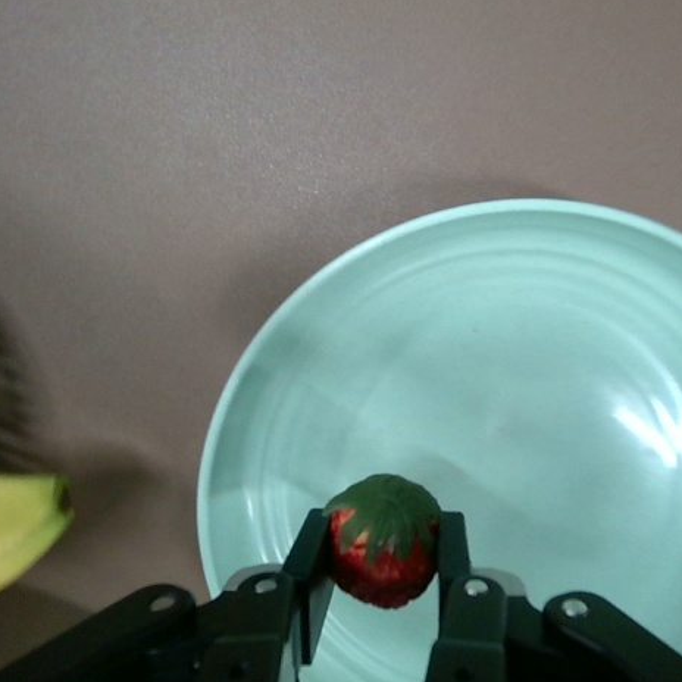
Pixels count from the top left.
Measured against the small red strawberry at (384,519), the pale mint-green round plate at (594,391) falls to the right in the image.
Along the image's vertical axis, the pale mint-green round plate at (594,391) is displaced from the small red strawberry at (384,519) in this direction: up.
